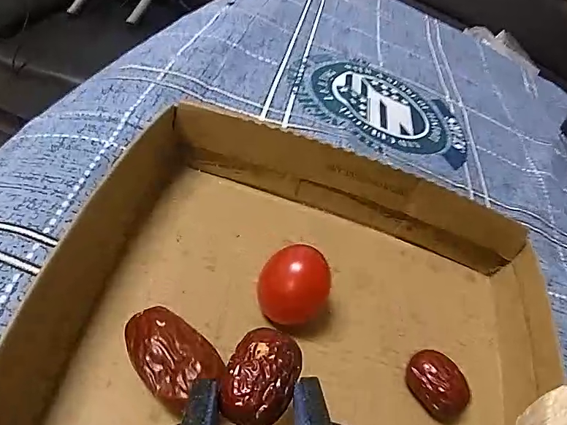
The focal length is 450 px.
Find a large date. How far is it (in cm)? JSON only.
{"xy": [166, 353], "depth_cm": 14.0}
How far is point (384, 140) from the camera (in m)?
0.296
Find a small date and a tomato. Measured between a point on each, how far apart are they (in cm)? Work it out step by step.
Small date: at (438, 385), depth: about 16.7 cm
Tomato: at (294, 283), depth: about 16.6 cm
Difference across the image: about 7.3 cm
Depth difference = 16.7 - 16.6 = 0.1 cm
Distance = sqrt(difference across the image^2 + depth difference^2) = sqrt(7.3^2 + 0.1^2) = 7.3 cm
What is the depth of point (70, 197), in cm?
18.9
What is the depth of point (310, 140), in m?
0.205
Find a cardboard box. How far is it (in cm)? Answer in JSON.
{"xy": [449, 228], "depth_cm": 22.1}
